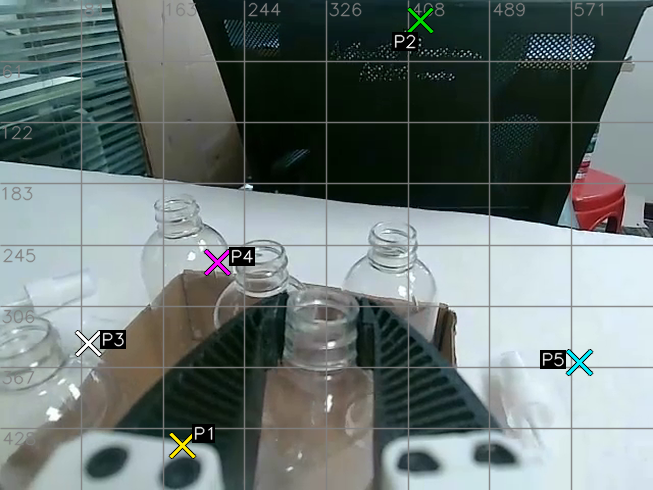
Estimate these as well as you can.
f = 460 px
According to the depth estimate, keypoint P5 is 29.9 centimeters from the camera.
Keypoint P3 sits 29.6 centimeters from the camera.
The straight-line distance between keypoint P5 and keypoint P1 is 29.4 centimeters.
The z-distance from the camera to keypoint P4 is 24.1 centimeters.
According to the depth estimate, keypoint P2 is 47.2 centimeters from the camera.
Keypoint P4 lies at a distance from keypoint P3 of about 12.4 centimeters.
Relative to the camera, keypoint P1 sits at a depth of 7.3 centimeters.
